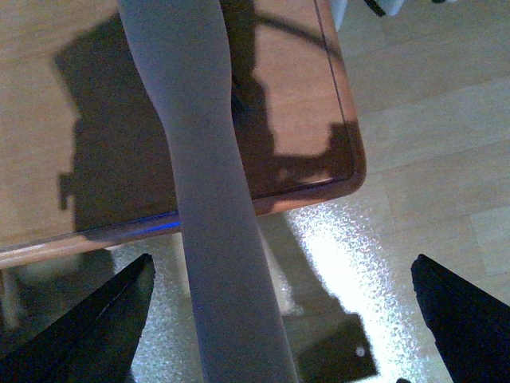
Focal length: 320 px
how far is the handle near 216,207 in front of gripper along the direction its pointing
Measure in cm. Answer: 1.5
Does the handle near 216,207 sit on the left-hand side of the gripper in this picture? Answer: yes
